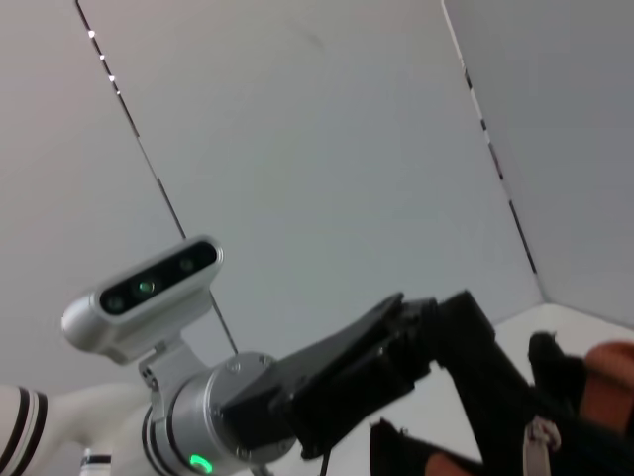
1. How far from the point at x=174, y=385 is the point at x=512, y=406 in mm?
193
2. how much farther is the point at x=229, y=330 compared to the point at x=22, y=459
Answer in mm.
393
3. Range to the point at x=231, y=304 in mm?
775
4. Determine the distance from the point at x=229, y=330 to the point at x=415, y=277. Answer in mm.
264
5. Which has the lower depth value, the point at x=413, y=75 or the point at x=512, y=406?
point at x=512, y=406
6. Estimate the distance from the camera to the point at x=174, y=385. Answer in mm.
333
7. What is the depth value of the point at x=415, y=277 in mm?
832
